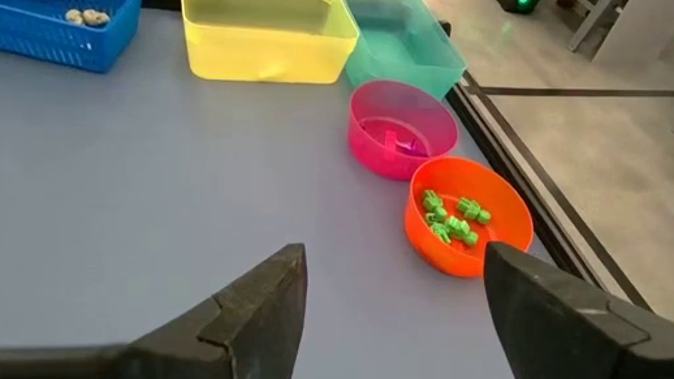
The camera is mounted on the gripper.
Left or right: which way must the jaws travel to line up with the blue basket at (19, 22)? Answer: Left
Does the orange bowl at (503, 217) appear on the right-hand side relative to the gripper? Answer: Yes
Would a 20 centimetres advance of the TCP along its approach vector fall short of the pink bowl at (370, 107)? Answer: Yes
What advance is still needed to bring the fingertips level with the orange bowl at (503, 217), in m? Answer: 0.282 metres
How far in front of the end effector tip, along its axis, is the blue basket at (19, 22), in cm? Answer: 30.4 centimetres
